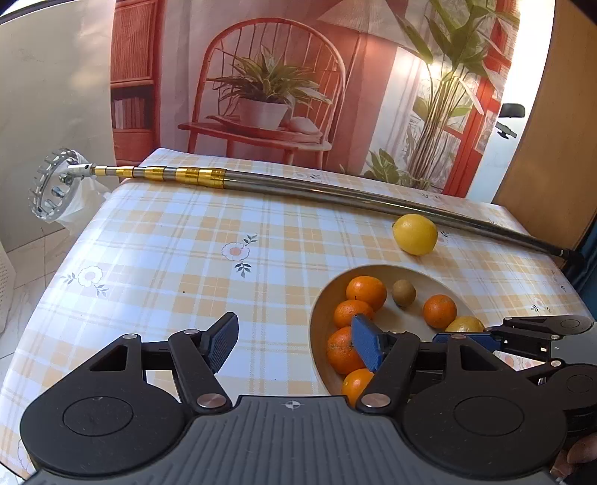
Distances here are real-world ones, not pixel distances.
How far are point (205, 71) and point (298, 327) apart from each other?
73.8 centimetres

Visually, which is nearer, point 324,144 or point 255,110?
point 255,110

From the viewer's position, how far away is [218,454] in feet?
0.138

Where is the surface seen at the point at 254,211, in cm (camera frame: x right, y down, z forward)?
(-5.2, -5.6, 37.7)

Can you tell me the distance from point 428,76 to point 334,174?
1.504ft

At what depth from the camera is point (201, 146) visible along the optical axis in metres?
0.797

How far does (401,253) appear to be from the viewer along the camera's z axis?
363mm

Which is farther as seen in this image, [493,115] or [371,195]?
[493,115]

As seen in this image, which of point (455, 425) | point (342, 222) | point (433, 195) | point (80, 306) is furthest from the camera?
point (433, 195)

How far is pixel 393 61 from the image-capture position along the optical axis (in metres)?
0.594

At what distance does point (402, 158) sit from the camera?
781 millimetres

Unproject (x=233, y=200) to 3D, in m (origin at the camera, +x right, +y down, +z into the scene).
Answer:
(-0.086, -0.073, 0.389)

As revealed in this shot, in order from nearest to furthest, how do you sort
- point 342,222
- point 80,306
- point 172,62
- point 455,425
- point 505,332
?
1. point 455,425
2. point 505,332
3. point 80,306
4. point 342,222
5. point 172,62

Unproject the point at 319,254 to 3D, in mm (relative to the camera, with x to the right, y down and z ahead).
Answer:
(31, 3, 332)

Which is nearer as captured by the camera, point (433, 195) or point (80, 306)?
point (80, 306)

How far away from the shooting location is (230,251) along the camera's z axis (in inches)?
12.16

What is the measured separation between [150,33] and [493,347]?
97.6 cm

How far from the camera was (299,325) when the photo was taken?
251 mm

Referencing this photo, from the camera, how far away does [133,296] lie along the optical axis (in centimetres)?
23.6

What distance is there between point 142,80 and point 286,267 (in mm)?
771

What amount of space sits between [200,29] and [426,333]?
848mm

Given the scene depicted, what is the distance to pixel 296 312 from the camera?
0.263m

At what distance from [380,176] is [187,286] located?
0.735m
